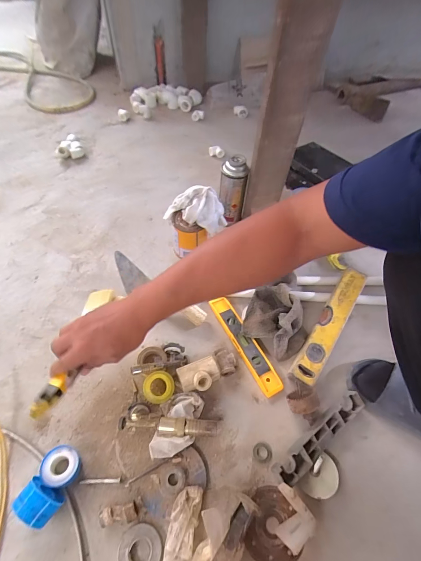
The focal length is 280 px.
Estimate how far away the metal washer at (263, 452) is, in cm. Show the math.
Endpoints: (262, 442), (262, 463)
Actual size ≈ 3.5 cm
Apparent size = 463 - 442 = 21 px
Distance from the camera = focal length × actual size / apparent size = 280 × 3.5 / 21 = 46.7 cm
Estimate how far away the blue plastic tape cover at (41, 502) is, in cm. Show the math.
Endpoints: (58, 489), (28, 527)
Actual size ≈ 6.7 cm
Apparent size = √((58 - 28)² + (527 - 489)²) = 48 px
Distance from the camera = focal length × actual size / apparent size = 280 × 6.7 / 48 = 39.1 cm
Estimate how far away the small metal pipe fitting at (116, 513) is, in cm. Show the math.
Endpoints: (99, 519), (138, 511)
Actual size ≈ 5.5 cm
Apparent size = √((138 - 99)² + (519 - 511)²) = 40 px
Distance from the camera = focal length × actual size / apparent size = 280 × 5.5 / 40 = 38.5 cm
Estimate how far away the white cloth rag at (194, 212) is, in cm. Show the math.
Endpoints: (170, 205), (226, 225)
Actual size ≈ 13.3 cm
Apparent size = √((226 - 170)² + (225 - 205)²) = 59 px
Distance from the camera = focal length × actual size / apparent size = 280 × 13.3 / 59 = 63.1 cm
